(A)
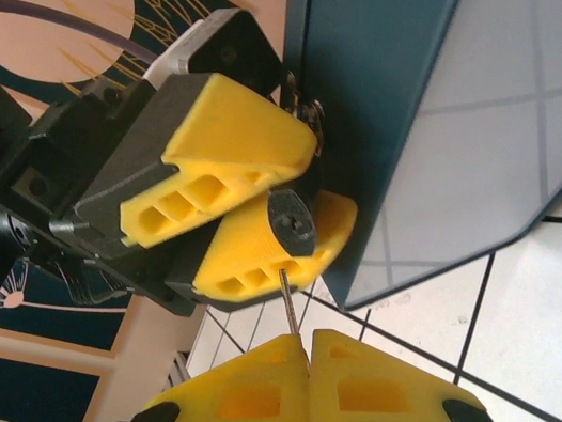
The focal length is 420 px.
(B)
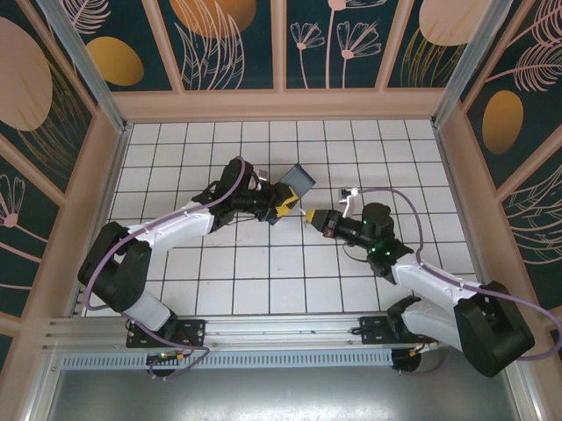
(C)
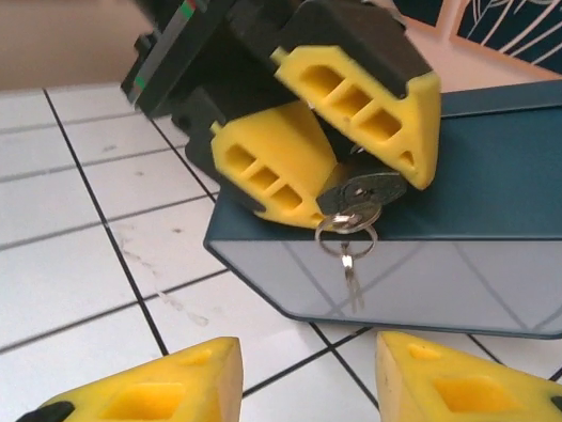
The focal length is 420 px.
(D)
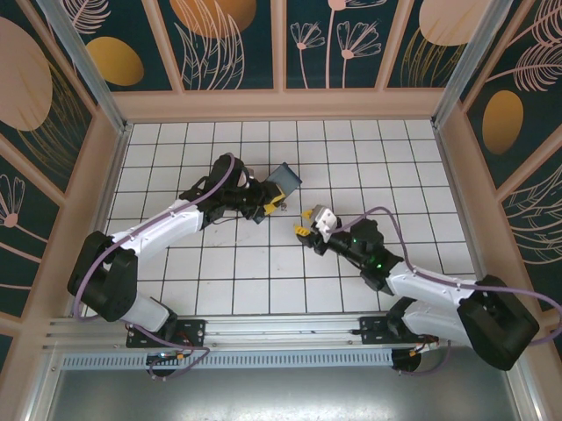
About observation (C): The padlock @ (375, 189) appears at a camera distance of 142mm.
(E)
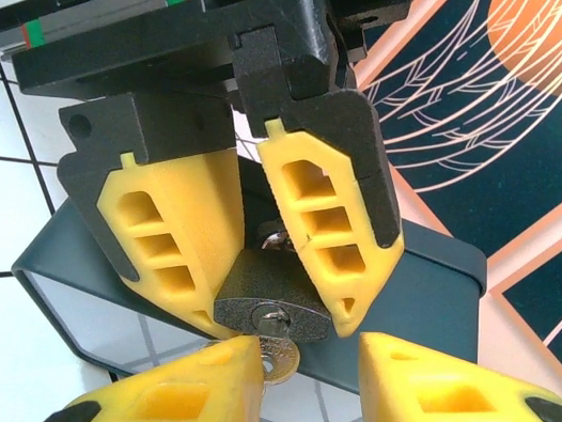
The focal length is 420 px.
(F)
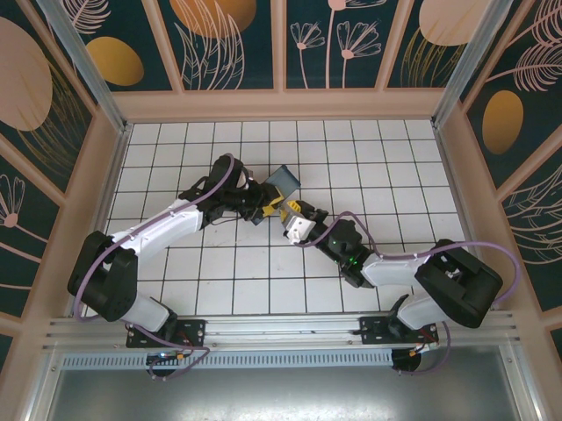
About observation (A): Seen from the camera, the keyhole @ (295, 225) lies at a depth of 128mm.
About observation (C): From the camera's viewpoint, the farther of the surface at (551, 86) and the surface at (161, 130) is the surface at (161, 130).
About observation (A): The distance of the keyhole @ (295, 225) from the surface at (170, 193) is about 37mm.
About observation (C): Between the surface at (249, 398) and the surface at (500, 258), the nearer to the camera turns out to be the surface at (500, 258).
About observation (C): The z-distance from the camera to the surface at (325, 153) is 163mm.
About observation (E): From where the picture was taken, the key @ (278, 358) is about 122mm away.
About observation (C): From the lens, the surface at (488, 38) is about 579mm away.
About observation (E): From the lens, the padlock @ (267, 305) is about 111mm away.
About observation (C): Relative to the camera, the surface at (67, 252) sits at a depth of 340mm.
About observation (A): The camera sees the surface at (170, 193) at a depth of 120mm.
